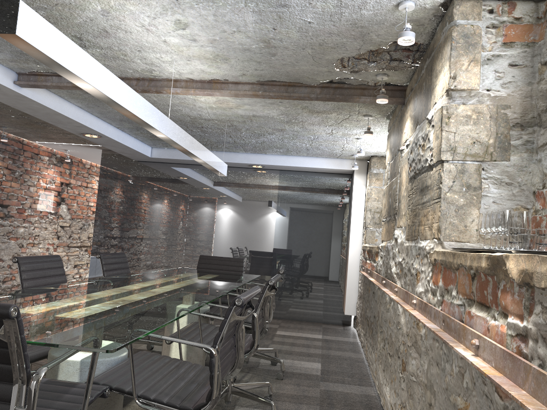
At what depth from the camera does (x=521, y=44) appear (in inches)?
77.8

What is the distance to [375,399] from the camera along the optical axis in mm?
3320

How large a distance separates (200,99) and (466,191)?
97.8 inches

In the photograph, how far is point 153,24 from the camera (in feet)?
8.32

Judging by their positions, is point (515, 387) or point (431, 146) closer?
point (515, 387)

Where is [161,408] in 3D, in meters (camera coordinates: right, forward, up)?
(-0.42, 1.76, -0.76)

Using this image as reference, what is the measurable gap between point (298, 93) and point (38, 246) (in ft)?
12.6

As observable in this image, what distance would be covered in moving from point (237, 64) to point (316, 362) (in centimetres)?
265

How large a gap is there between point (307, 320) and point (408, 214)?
389cm

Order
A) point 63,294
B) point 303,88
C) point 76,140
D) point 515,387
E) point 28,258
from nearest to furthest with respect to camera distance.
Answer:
point 515,387
point 63,294
point 28,258
point 303,88
point 76,140

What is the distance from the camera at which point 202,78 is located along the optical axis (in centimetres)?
336

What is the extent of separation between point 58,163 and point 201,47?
12.2 feet

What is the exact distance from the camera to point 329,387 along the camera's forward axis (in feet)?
11.5

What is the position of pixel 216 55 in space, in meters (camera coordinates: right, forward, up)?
(-0.35, 2.91, 0.92)

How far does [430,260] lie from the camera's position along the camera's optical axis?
1956 mm

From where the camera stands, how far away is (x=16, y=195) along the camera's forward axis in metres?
5.04

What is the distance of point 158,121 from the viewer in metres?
2.70

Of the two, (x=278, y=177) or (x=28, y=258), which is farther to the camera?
(x=278, y=177)

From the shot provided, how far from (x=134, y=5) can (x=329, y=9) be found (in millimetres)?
954

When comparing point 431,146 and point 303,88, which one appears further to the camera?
point 303,88

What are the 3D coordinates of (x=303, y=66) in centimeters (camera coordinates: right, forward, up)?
(19, 296, 87)

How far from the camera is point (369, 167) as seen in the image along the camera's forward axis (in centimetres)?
573

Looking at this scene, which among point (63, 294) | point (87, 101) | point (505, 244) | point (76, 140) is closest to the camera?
point (505, 244)
